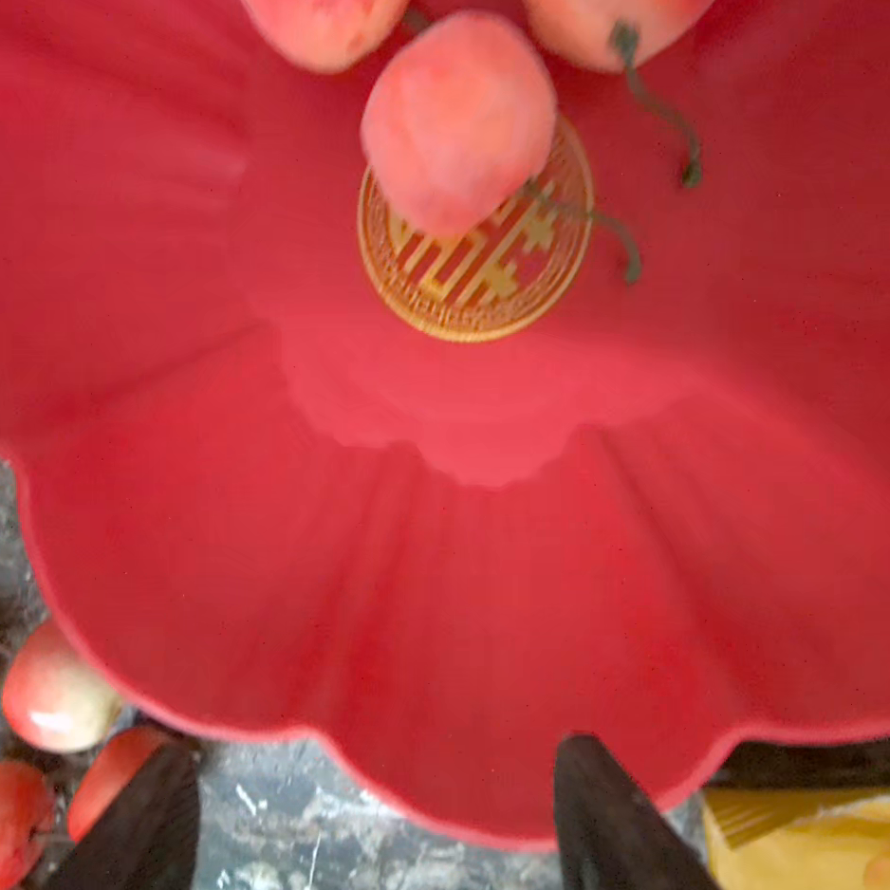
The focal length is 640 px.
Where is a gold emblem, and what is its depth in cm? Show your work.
Location: (474, 282)
Edges: (366, 273), (592, 210)
Apparent size = √((592 - 366)² + (273 - 210)²) = 235 px
Real size ≈ 5.9 cm
Distance = focal length · real size / apparent size = 640 · 5.9 / 235 = 16.1 cm
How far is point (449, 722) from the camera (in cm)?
14.5
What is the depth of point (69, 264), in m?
0.160
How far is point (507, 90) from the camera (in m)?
0.124
